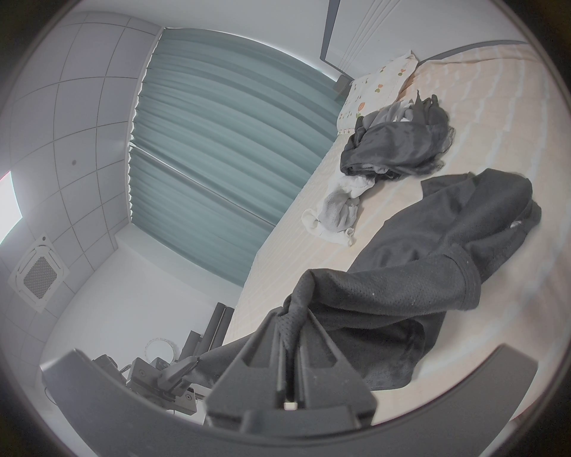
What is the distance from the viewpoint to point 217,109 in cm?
128.6

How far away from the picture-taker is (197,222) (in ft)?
6.980

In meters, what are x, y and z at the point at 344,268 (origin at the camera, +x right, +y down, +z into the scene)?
(0.141, 0.094, 0.347)

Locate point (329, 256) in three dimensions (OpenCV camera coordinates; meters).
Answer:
(0.129, 0.080, 0.433)

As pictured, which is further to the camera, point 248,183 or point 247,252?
point 247,252

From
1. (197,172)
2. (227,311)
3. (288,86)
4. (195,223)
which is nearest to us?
(288,86)

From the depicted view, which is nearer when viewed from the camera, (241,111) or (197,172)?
(241,111)

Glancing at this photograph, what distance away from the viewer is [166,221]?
219.3 centimetres

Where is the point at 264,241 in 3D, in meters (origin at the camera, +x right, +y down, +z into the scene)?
(-0.297, 0.176, 2.176)

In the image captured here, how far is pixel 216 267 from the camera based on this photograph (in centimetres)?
265.5

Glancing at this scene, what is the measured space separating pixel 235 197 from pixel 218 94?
1186 mm

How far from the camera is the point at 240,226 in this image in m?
2.079

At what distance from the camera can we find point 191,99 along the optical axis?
121.4cm

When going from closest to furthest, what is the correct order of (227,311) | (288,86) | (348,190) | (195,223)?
(348,190)
(288,86)
(195,223)
(227,311)

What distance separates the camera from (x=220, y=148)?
60.10 inches

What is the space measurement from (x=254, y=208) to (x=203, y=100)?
138.7 centimetres

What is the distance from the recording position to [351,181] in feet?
1.184

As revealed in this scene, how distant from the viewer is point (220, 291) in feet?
8.550

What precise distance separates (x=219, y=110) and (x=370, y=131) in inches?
65.61

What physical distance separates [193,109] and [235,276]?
264.8cm

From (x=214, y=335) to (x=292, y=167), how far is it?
2644mm

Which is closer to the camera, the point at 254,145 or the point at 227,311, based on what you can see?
the point at 254,145

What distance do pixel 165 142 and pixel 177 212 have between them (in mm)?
1031
